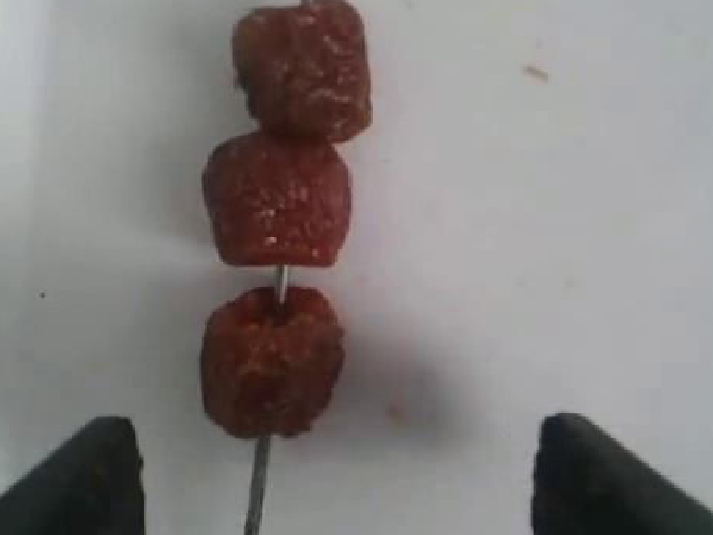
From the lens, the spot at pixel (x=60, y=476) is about 3.7 inches away.
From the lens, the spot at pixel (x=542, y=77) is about 5.2 inches away.
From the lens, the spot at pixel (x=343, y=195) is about 5.1 inches away.
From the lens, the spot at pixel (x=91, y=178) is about 6.3 inches away.
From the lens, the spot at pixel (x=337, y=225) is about 5.0 inches away.
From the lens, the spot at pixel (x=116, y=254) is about 6.3 inches away.
